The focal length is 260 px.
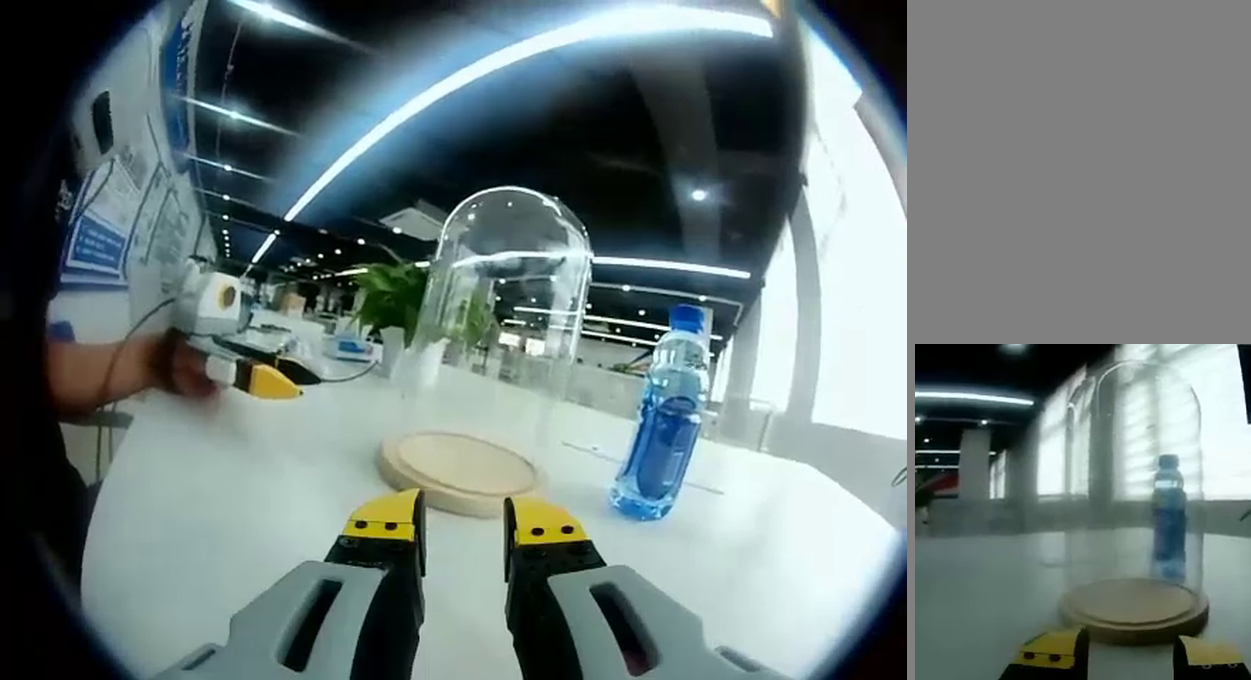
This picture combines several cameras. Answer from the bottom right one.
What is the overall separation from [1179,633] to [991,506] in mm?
1072

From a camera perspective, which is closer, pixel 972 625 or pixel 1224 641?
pixel 1224 641

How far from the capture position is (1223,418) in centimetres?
142.2

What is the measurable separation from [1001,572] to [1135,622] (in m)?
0.333

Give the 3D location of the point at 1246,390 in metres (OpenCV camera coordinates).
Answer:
(0.610, -0.496, 0.786)

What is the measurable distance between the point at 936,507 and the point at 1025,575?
2.571 ft

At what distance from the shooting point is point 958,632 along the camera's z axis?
0.722 feet

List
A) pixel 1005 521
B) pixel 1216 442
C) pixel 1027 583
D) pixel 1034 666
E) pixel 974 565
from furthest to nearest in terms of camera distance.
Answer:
pixel 1216 442 → pixel 1005 521 → pixel 974 565 → pixel 1027 583 → pixel 1034 666

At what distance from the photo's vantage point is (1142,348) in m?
2.223

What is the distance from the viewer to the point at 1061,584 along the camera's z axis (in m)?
0.396

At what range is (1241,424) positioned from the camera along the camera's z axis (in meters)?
1.297

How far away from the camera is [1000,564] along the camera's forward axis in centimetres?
54.7

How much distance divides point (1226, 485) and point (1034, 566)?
1.342 meters

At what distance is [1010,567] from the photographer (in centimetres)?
51.4

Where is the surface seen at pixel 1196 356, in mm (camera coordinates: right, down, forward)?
(803, -1225, 1609)

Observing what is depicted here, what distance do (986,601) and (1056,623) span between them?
122 mm

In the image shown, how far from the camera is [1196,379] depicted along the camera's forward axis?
1628 millimetres

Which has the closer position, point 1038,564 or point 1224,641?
point 1224,641

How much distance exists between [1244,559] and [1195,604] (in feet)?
1.154

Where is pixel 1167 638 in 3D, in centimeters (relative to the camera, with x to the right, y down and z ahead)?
(6.9, 11.0, 19.7)

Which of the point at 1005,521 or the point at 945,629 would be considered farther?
the point at 1005,521

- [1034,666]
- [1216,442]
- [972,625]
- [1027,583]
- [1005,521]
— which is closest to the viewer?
[1034,666]

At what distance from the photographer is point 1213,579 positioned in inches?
15.01
